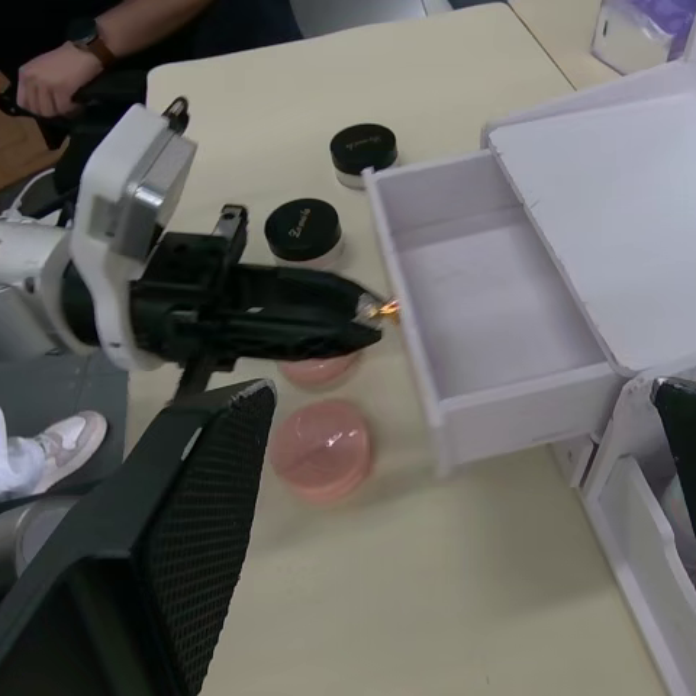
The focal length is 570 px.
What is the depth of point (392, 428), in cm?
33.0
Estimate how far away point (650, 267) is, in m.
0.227
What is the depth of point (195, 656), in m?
0.068
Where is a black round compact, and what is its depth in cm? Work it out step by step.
Position in the image: (363, 145)
Opposite edges: (334, 162), (396, 147)
Size in the image = sqrt((396 - 334)^2 + (162 - 147)^2) = 64 px
Physical size: about 4.9 cm
Depth = focal length * physical size / size in the image = 570 * 4.9 / 64 = 43.6 cm
